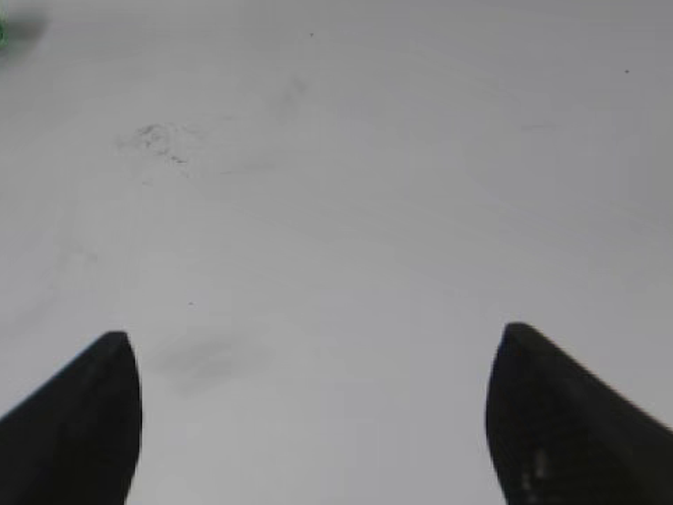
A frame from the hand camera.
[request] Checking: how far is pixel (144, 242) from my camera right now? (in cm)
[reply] 42.8
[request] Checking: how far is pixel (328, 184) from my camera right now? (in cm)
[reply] 45.0
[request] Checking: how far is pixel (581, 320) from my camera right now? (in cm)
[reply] 38.0
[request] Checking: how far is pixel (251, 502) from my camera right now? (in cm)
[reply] 32.9
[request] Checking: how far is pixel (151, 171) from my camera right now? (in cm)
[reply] 46.5
